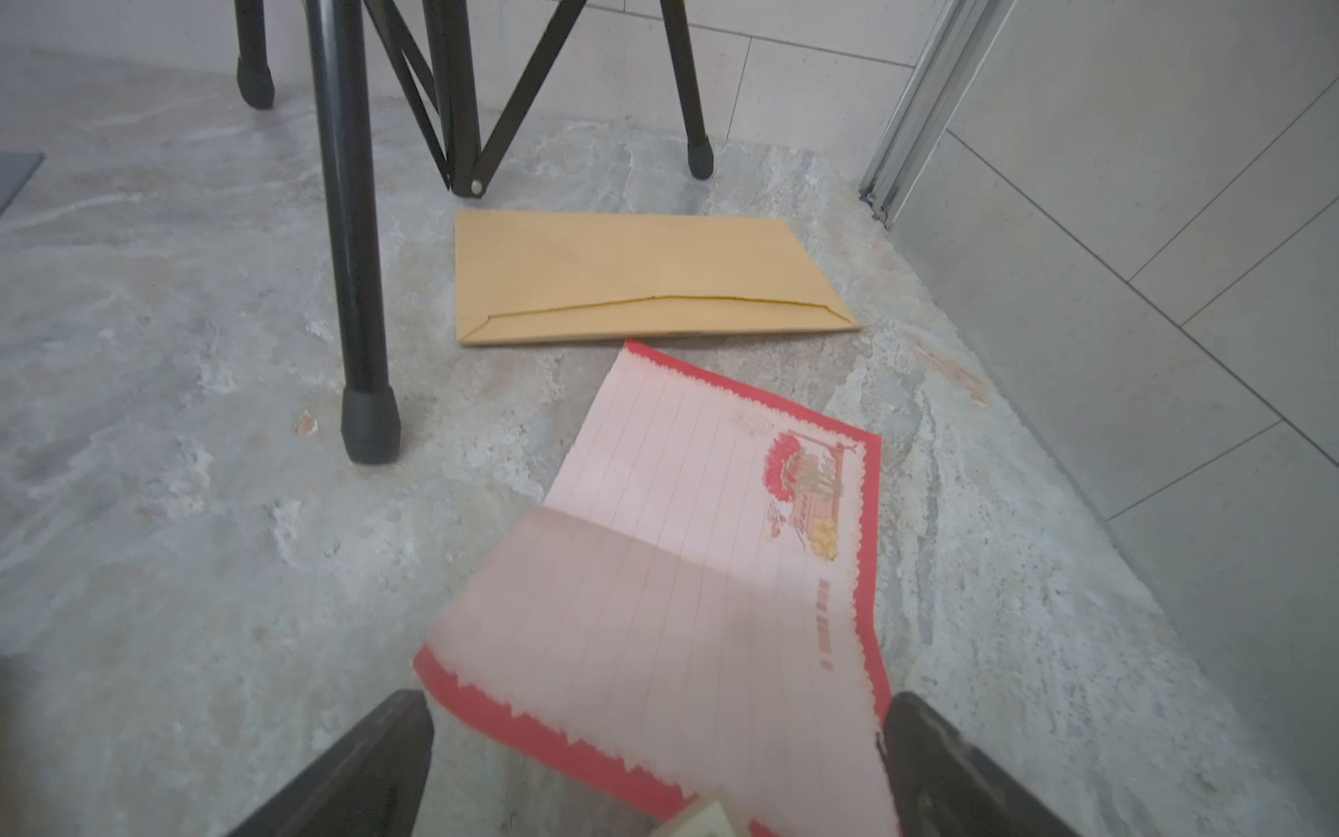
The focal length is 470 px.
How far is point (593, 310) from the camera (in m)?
0.24
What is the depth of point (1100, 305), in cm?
25.0
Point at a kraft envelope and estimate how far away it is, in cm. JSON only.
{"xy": [637, 269], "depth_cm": 26.9}
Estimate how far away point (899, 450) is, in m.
0.23
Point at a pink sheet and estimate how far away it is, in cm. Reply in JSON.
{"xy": [688, 580], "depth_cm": 16.6}
